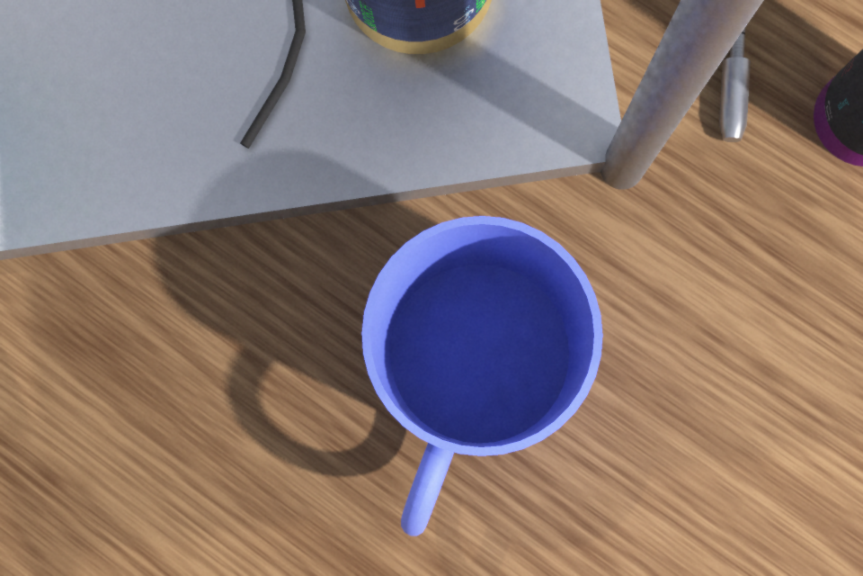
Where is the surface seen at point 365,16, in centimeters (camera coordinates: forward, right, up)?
(43.0, -2.8, 11.7)

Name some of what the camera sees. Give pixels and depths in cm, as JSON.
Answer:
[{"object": "mug", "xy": [479, 344], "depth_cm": 44.7}]

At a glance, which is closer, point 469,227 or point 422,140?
point 469,227

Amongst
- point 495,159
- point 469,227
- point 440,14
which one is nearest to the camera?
point 469,227

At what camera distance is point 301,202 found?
0.446 metres

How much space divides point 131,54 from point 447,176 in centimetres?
15.6

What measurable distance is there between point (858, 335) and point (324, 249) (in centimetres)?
24.3

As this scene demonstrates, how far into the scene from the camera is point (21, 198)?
0.451 meters

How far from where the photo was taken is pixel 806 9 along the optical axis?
467mm

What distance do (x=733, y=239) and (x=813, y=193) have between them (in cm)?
4.2

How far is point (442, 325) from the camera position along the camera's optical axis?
449 mm

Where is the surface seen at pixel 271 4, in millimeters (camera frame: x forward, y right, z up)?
(459, -74, 130)

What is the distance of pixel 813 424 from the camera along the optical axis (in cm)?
44.1

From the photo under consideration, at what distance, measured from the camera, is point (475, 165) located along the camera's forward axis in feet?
1.459

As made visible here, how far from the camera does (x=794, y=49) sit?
0.464 m

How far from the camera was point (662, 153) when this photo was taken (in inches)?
18.11
